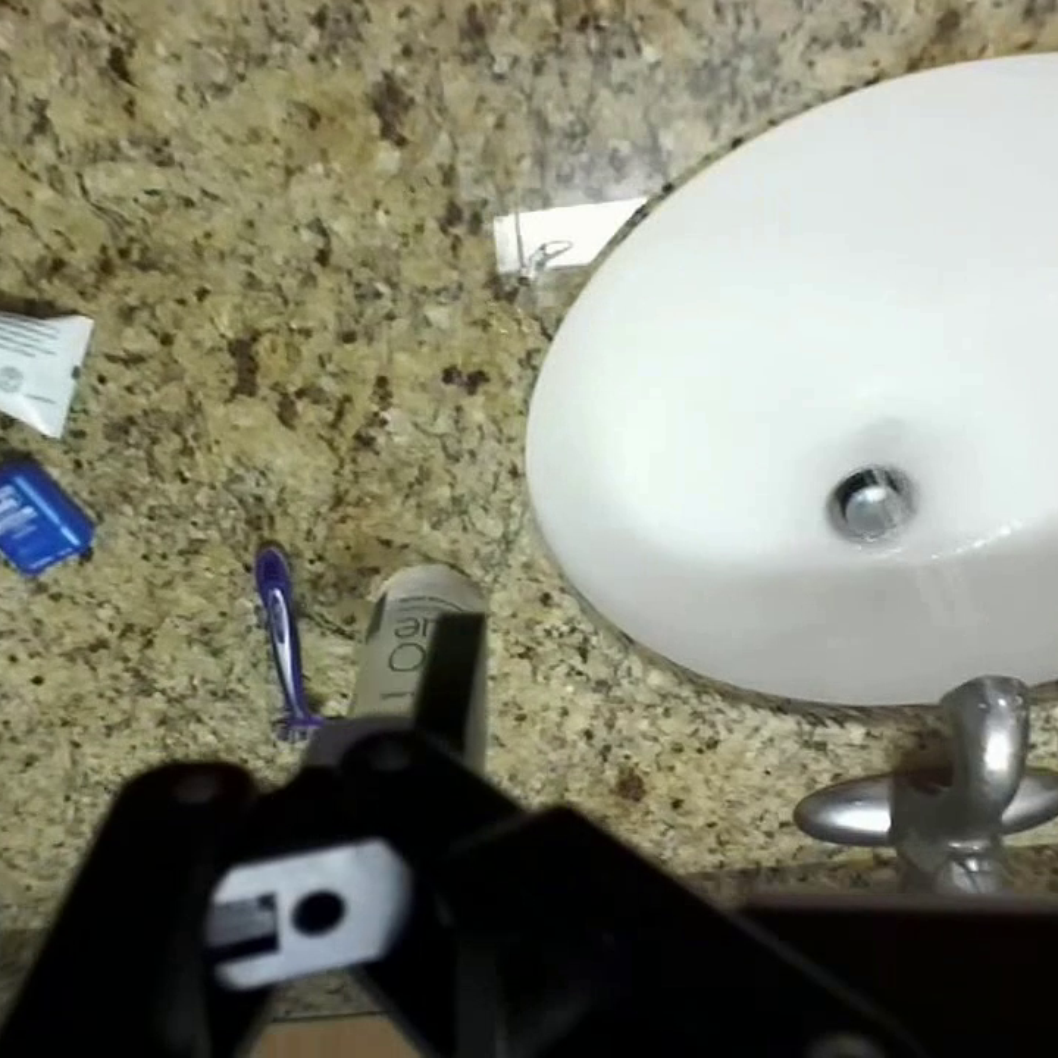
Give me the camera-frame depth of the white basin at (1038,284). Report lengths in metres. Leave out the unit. 0.487
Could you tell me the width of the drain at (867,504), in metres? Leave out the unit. 0.045
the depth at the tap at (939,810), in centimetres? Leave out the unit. 56.9
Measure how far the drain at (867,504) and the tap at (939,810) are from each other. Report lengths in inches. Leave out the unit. 6.5
